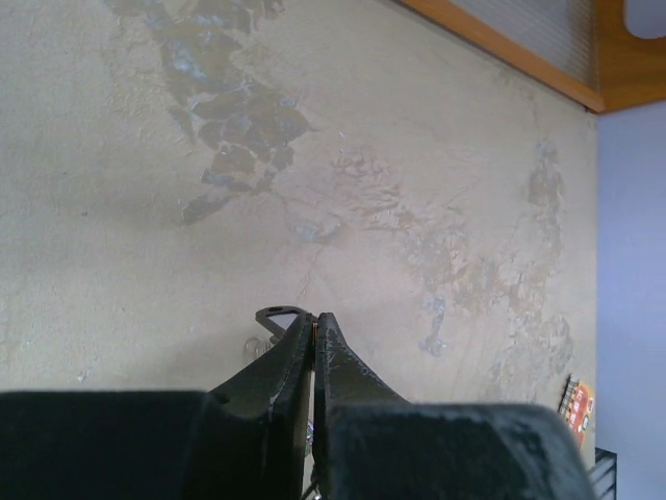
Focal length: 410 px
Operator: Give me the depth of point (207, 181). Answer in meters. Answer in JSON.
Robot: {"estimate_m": 0.259}
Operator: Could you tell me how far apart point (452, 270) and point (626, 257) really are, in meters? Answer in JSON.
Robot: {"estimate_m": 0.350}
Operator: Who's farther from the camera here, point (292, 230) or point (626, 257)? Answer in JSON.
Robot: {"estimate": "point (626, 257)"}
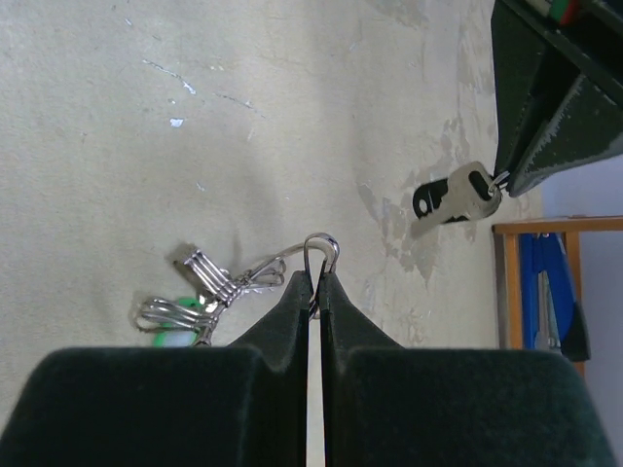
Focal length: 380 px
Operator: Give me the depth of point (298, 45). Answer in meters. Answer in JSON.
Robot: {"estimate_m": 0.260}
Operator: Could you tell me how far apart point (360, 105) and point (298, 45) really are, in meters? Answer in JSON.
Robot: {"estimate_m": 0.066}
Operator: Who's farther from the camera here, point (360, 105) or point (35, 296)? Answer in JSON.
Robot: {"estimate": "point (360, 105)"}
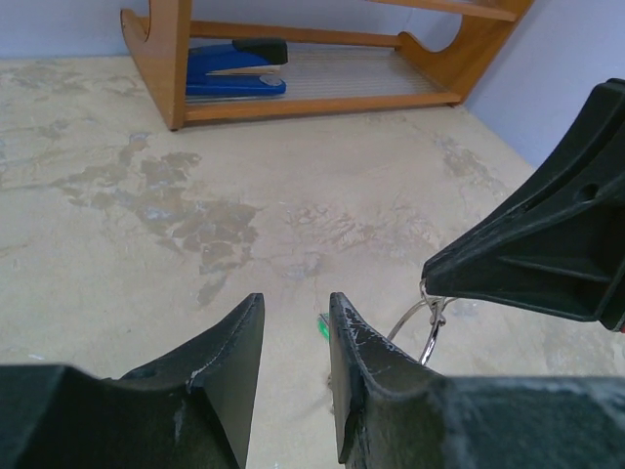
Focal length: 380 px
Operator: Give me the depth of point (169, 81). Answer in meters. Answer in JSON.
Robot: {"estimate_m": 0.360}
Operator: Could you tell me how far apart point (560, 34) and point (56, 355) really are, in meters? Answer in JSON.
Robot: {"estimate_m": 0.725}
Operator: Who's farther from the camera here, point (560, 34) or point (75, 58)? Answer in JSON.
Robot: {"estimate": "point (560, 34)"}
